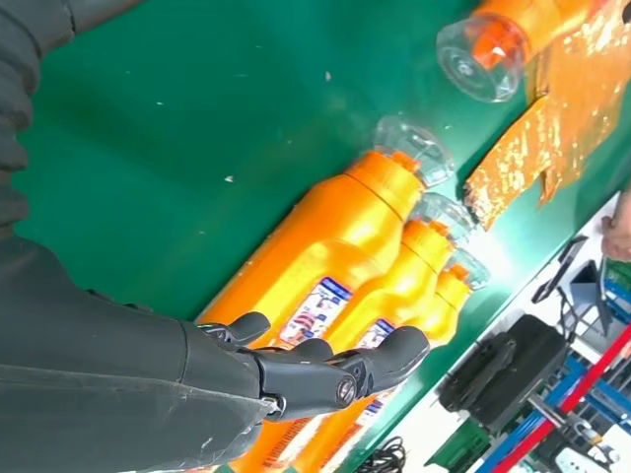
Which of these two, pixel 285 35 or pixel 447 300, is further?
pixel 447 300

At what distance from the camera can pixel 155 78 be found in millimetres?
219

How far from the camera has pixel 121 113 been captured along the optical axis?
0.218 meters

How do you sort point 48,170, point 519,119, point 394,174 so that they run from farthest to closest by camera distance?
point 519,119
point 394,174
point 48,170

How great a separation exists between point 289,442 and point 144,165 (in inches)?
10.21

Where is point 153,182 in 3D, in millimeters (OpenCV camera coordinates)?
(-95, -31, 249)

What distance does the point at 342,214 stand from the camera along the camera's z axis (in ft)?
0.943

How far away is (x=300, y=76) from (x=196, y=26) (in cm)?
7.3

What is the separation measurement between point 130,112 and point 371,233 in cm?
16.4

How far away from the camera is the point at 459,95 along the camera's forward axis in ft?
1.235

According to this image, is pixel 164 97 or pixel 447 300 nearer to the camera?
pixel 164 97

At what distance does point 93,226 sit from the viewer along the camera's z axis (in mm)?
241

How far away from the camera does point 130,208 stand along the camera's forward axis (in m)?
0.250

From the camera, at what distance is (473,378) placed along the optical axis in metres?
0.820

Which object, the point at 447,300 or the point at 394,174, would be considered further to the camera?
the point at 447,300

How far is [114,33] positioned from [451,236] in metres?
0.330

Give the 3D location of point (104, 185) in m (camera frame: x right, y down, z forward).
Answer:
(-0.116, -0.028, 0.233)

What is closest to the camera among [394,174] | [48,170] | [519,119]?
[48,170]

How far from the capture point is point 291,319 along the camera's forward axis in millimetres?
280

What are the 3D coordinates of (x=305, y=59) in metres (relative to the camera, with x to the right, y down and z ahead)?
(-0.006, -0.110, 0.264)

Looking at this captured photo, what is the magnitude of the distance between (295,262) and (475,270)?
0.901 ft

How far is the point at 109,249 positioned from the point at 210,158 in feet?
0.269

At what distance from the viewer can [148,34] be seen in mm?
205
